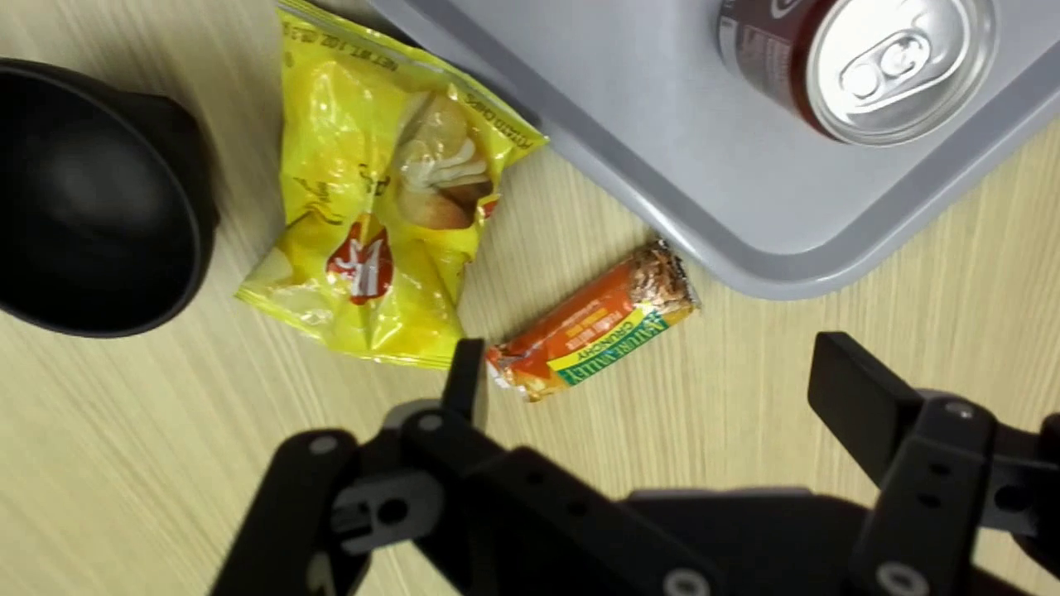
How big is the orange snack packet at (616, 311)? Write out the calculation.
Real span ≈ 12.2 cm
Opposite edges: (501, 385), (683, 269)
Span in the image = √((683 − 501)² + (385 − 269)²) = 216 px
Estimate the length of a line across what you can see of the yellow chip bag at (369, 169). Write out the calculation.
Real span ≈ 15.1 cm
Opposite edges: (301, 329), (421, 51)
Span in the image = √((421 − 301)² + (329 − 51)²) = 303 px
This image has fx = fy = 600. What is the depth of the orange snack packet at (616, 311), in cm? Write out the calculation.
Depth = focal length × real span / span in the image = 600 × 12.2 / 216 = 33.9 cm
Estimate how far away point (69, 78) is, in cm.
22.7
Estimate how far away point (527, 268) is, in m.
0.34
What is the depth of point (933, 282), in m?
0.34
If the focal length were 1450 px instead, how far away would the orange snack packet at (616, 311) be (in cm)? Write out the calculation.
Depth = focal length × real span / span in the image = 1450 × 12.2 / 216 = 81.9 cm
